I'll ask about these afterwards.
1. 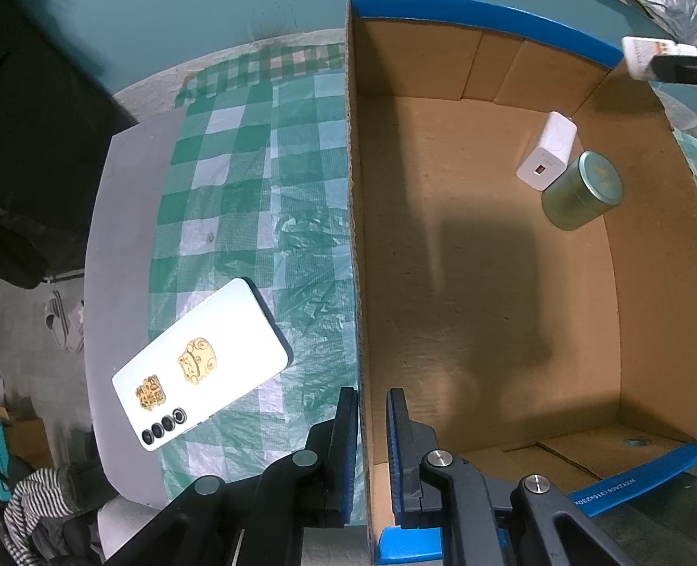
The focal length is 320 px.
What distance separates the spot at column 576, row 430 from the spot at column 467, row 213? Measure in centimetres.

19.6 cm

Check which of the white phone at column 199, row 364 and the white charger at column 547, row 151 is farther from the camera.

the white phone

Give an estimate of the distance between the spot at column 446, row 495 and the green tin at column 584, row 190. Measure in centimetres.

20.5 cm

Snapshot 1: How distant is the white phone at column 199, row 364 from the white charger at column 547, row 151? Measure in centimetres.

29.5 cm

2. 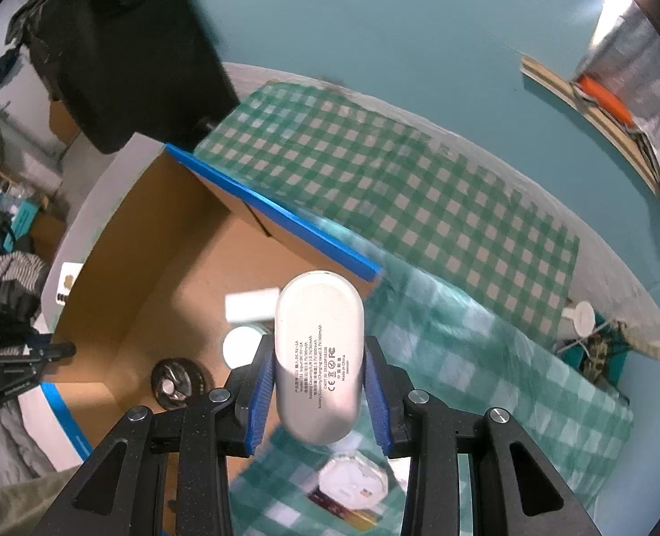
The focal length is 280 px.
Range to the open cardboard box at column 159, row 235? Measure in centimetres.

25.9 cm

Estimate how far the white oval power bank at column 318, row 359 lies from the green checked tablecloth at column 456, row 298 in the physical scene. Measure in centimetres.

20.5 cm

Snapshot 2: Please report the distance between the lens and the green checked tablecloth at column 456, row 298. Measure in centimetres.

25.6 cm

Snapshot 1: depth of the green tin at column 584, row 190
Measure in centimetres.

16.4 cm

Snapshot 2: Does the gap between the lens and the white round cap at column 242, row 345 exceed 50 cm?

no

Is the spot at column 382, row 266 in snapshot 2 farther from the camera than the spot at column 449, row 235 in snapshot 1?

yes

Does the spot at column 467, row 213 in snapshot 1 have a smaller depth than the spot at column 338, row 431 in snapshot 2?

no

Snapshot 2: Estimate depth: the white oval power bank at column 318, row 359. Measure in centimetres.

9.8 cm

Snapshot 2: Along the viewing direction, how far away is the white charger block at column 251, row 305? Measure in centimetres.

22.2 cm

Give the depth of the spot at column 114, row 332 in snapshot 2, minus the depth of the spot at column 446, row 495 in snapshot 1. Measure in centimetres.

19.3 cm

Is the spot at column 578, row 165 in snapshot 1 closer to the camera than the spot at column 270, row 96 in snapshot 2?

yes

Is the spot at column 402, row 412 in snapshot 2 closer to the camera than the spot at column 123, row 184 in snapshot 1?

yes

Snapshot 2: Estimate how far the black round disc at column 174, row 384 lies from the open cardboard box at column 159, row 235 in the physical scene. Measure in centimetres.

15.8 cm

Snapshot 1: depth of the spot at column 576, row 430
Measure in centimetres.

18.6 cm

